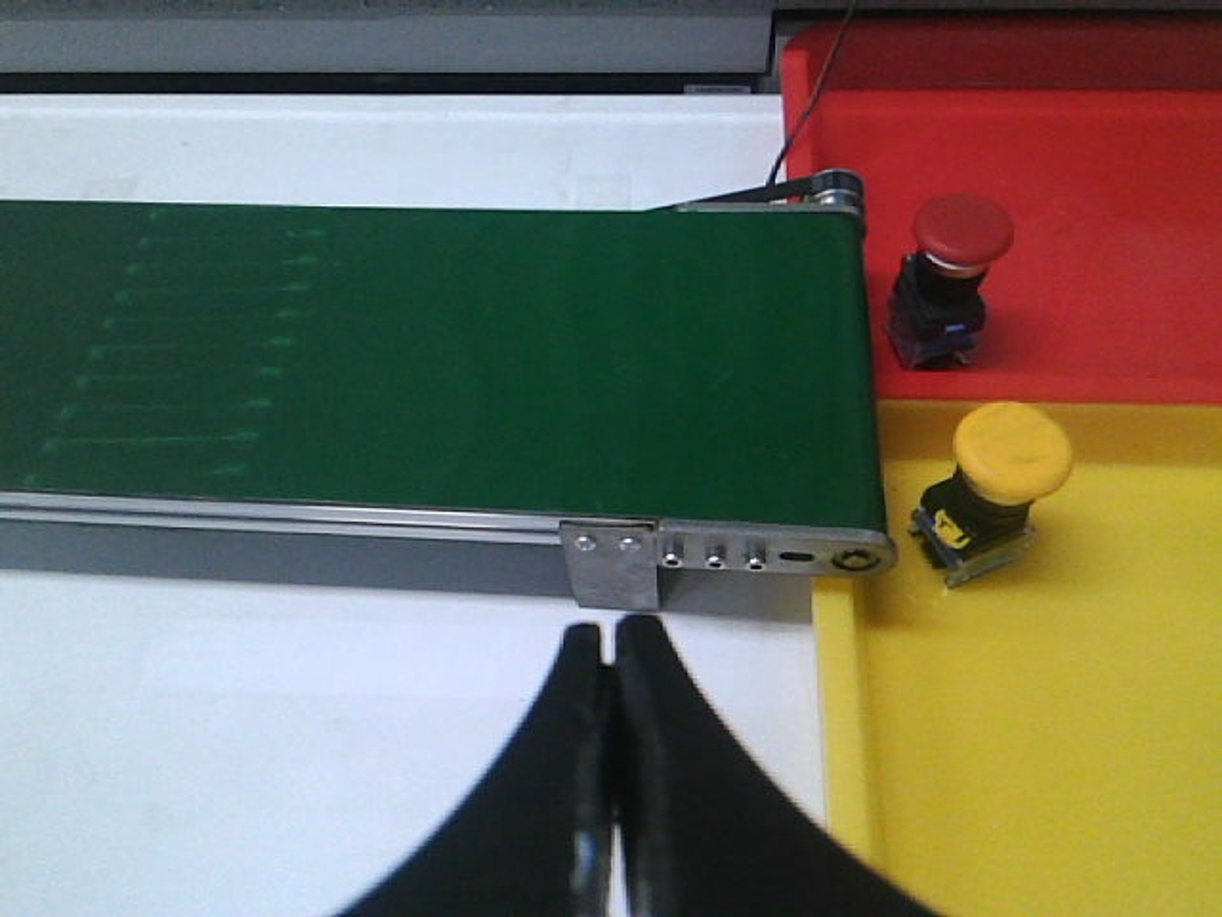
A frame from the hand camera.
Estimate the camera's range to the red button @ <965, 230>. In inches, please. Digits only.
14.7

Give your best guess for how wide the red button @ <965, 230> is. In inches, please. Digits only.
1.5

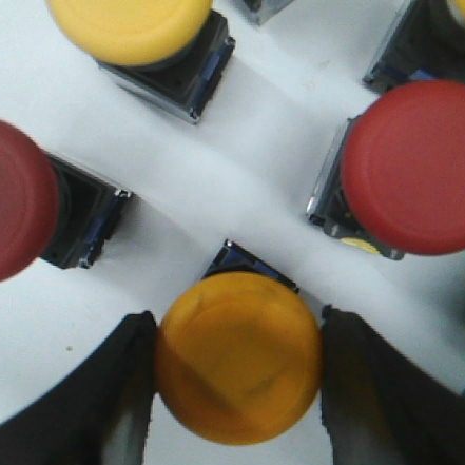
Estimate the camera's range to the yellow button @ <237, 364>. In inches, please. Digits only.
4.4

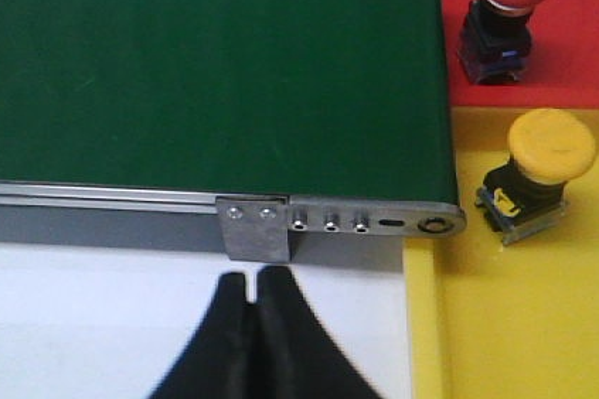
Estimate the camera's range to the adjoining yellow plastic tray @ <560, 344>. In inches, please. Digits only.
13.5

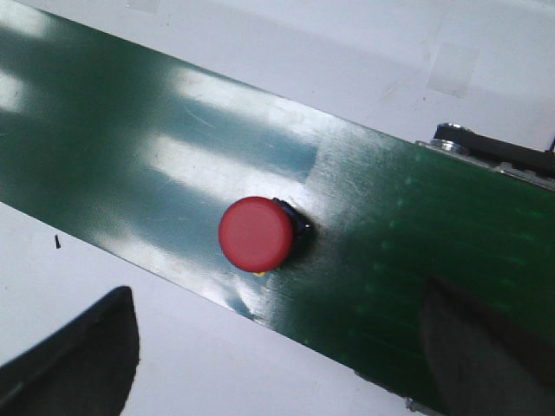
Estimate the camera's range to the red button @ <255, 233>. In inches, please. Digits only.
7.1

